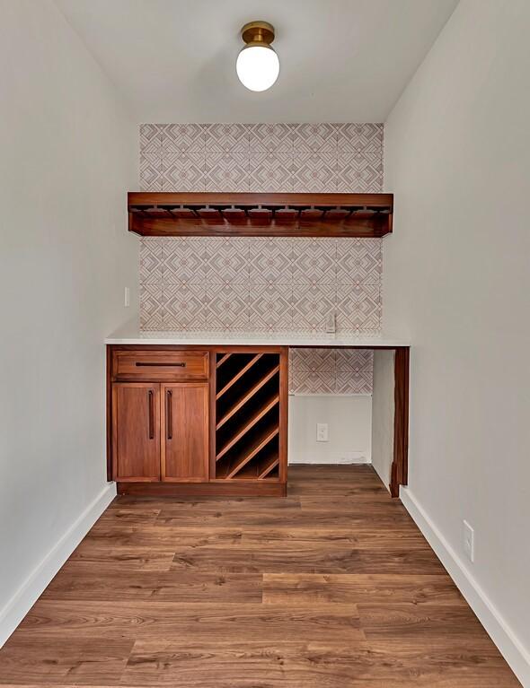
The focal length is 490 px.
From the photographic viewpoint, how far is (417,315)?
2.53 meters

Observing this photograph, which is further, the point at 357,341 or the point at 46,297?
the point at 357,341

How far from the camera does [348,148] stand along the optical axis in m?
3.30

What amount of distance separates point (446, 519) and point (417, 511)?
395mm

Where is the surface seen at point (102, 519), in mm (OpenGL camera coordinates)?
(-826, -897, -2477)

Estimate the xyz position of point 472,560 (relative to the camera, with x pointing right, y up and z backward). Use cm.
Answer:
(75, -78, -176)

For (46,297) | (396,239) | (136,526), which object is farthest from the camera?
(396,239)

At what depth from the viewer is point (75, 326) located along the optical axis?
87.5 inches

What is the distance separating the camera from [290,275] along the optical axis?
10.9 ft

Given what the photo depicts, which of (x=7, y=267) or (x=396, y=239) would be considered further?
(x=396, y=239)

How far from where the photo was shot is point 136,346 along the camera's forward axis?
2.71 metres

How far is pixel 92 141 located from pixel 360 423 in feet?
7.78

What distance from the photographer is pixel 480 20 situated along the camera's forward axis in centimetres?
177

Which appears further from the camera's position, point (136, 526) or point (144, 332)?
point (144, 332)

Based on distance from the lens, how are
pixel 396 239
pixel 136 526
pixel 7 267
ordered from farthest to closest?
1. pixel 396 239
2. pixel 136 526
3. pixel 7 267

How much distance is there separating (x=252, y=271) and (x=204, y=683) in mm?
2436

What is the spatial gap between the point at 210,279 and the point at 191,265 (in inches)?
6.4

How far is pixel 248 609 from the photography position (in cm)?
173

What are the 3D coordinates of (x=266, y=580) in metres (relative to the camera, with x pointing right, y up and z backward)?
(0.01, -0.93, -1.91)

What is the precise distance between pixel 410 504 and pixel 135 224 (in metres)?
2.32

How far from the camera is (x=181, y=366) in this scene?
2.73 meters

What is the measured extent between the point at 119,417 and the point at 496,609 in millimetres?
1993

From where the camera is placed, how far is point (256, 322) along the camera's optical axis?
3.35 meters
